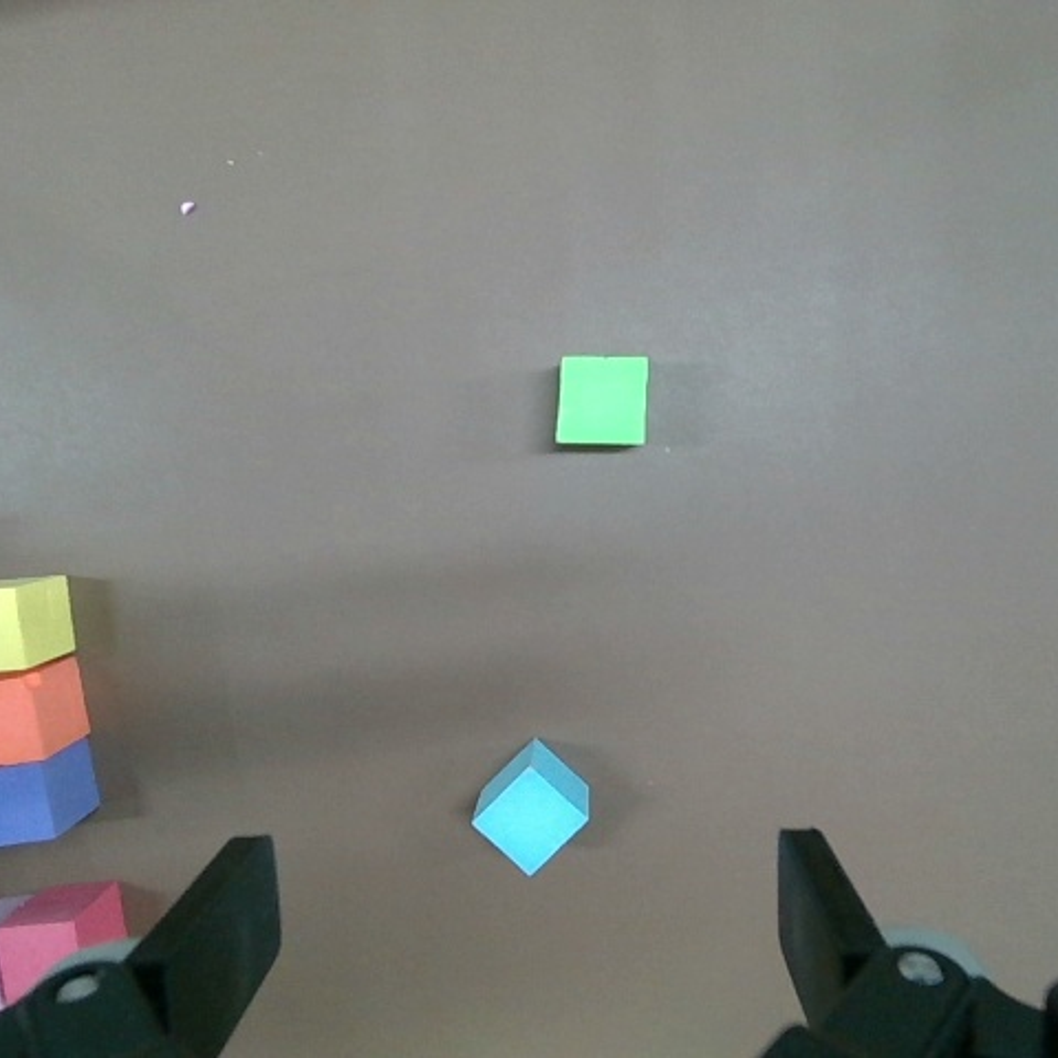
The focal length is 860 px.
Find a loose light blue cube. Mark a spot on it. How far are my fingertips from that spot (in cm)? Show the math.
Where the fingertips would meet: at (530, 843), depth ≈ 16.4 cm
Loose light blue cube: at (530, 810), depth ≈ 60.6 cm
Forward = object depth - fingertip depth = 60.6 - 16.4 = 44.2 cm
Right of the fingertips ≈ -3.0 cm
Down from the fingertips ≈ 13.8 cm
Total distance = sqrt(forward^2 + right^2 + down^2) = sqrt(44.2^2 + (-3.0)^2 + 13.8^2) = 46.4 cm
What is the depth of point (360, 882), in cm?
67.1
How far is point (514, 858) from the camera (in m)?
0.611
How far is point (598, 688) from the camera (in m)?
0.654
